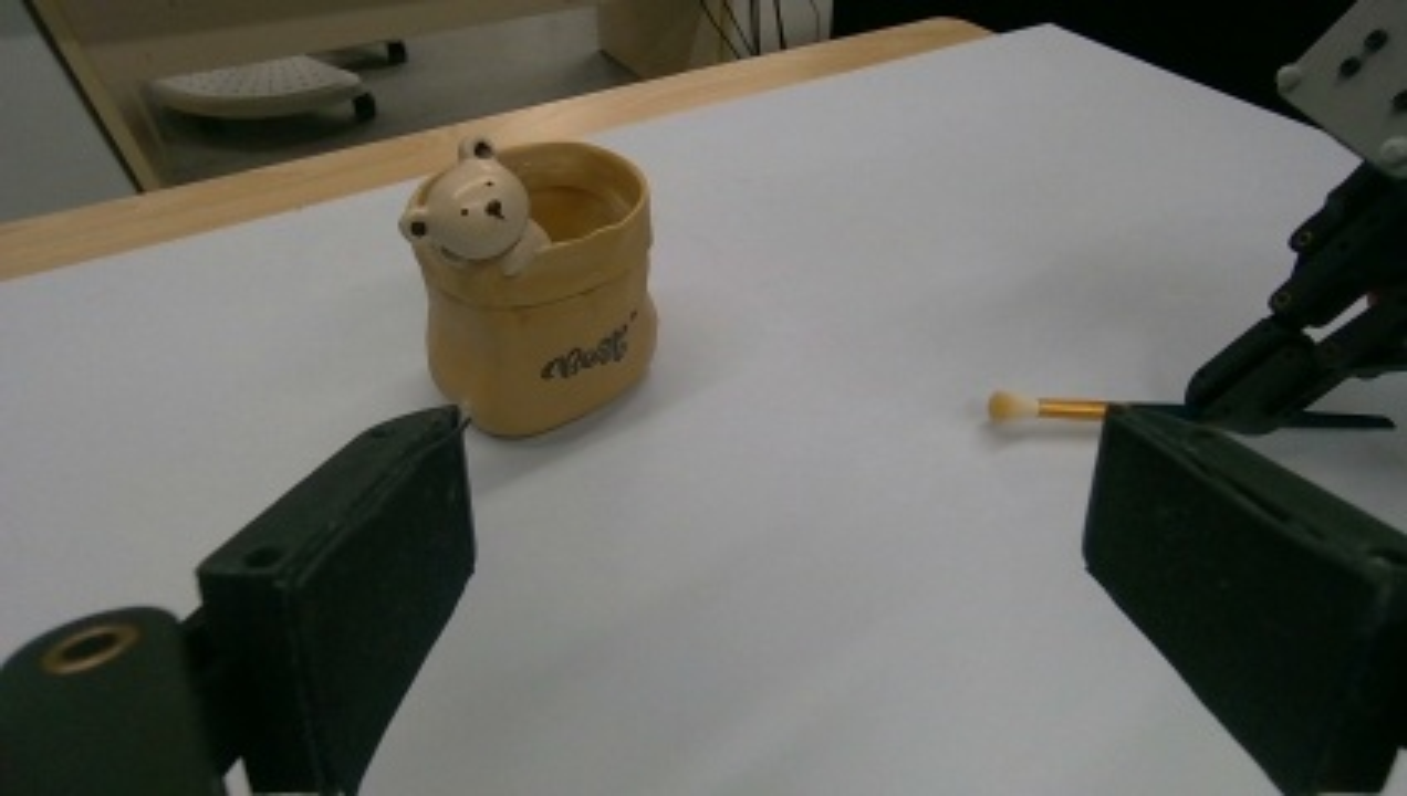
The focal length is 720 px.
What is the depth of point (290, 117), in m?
1.68
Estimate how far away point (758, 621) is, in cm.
21.3
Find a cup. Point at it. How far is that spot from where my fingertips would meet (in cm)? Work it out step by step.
Where the fingertips would meet: at (769, 439), depth ≈ 11.2 cm
Cup: at (542, 300), depth ≈ 22.2 cm
Ahead = object depth − fingertip depth = 22.2 − 11.2 = 11.0 cm
Right of the fingertips ≈ -6.0 cm
Down from the fingertips ≈ -3.6 cm
Distance = √(ahead² + right² + down²) = √(11.0² + (-6.0)² + (-3.6)²) = 13.0 cm
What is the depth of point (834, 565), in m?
0.23
